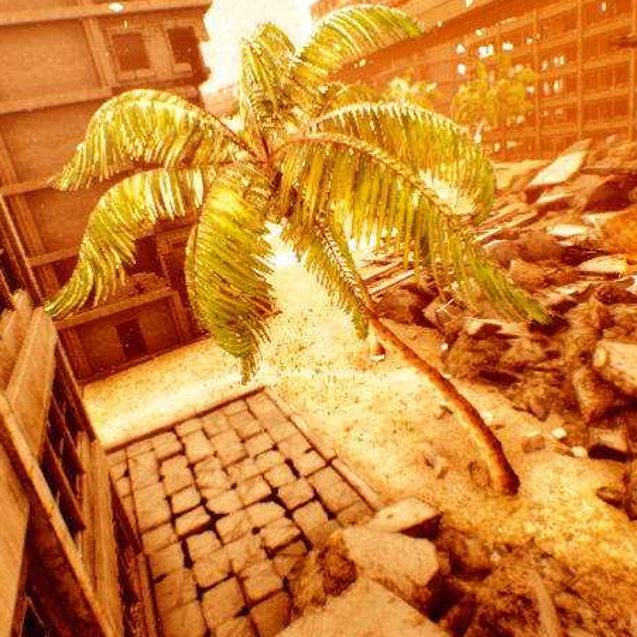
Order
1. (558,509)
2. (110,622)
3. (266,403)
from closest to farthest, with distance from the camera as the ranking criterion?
(110,622) → (558,509) → (266,403)

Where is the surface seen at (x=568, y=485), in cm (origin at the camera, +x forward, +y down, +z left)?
(1063, 362, -545)

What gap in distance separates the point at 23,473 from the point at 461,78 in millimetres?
82730

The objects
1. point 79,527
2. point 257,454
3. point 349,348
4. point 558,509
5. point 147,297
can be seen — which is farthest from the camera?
point 147,297

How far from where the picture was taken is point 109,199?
25.8 feet

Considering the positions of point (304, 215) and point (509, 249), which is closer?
point (304, 215)

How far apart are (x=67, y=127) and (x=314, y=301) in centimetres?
1506

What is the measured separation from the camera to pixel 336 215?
6.85 metres

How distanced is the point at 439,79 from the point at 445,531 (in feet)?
248

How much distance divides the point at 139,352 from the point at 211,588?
1573cm

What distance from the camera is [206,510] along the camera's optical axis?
1170 cm

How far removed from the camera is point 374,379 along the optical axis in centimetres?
1662

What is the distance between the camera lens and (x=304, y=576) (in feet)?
29.8

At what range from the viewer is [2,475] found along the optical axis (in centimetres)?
359

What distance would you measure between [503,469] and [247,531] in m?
6.01

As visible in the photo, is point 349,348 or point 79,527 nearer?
point 79,527

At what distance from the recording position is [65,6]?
17.1m

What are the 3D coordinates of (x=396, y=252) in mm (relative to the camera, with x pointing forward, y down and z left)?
(6856, -1022, -1143)

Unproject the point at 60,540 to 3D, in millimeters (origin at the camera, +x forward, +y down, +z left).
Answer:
(4325, 2121, 2502)

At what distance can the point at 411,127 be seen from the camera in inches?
319

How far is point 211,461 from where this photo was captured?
13490 millimetres

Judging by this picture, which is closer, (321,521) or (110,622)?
(110,622)

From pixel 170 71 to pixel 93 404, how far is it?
1537 centimetres
